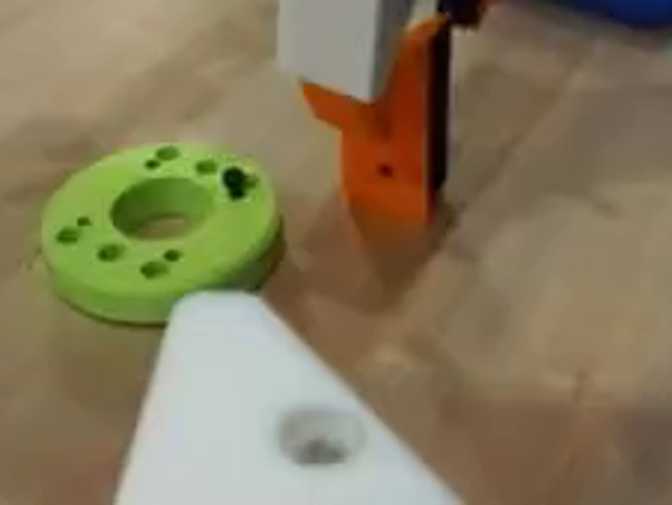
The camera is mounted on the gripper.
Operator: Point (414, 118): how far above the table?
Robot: Its height is 5.0cm.
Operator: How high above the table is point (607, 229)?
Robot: Its height is 0.0cm.
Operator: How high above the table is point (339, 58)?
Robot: It's 10.6cm up.
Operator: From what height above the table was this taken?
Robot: It's 28.4cm up.
